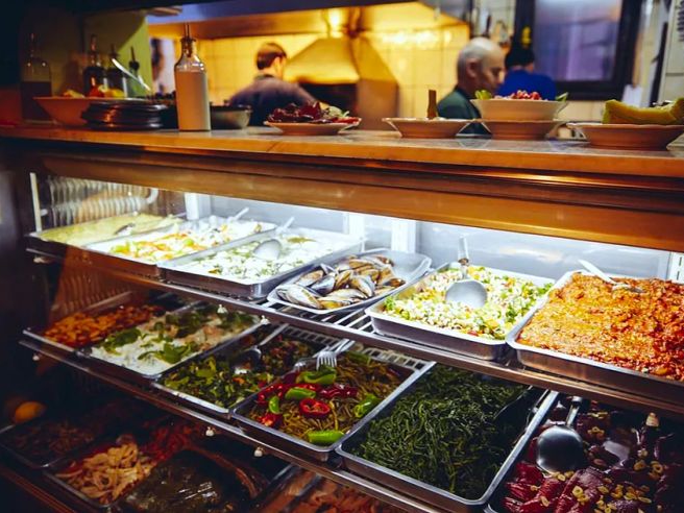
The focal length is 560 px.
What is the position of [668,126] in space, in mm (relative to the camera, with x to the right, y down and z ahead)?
(882, -350, 1508)

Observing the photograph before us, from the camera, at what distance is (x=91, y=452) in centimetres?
295

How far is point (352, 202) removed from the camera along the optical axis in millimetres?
1907

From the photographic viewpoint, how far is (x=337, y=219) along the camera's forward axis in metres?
3.10

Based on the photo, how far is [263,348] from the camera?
9.91 feet

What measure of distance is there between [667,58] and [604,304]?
335 cm

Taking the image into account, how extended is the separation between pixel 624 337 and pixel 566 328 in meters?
0.17

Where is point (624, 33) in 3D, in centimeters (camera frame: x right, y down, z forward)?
(300, -236, 594)

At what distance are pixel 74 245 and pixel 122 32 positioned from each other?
173 cm

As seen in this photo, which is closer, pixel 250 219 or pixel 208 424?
pixel 208 424

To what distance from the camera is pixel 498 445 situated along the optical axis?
82.8 inches

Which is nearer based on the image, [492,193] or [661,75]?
[492,193]

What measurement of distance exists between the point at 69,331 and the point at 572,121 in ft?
9.35

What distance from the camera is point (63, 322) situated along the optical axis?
3.33m

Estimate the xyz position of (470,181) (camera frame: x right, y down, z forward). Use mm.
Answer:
(372, -215, 1620)

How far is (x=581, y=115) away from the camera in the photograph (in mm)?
6303

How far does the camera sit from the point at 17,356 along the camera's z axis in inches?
129

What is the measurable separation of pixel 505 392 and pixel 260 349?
4.23ft

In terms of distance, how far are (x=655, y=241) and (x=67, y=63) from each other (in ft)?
11.7

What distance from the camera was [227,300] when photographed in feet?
7.76

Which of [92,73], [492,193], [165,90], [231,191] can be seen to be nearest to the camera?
[492,193]

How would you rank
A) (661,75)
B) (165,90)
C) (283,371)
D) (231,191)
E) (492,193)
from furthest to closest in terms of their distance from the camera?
(165,90), (661,75), (283,371), (231,191), (492,193)

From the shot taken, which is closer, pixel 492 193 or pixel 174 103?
pixel 492 193
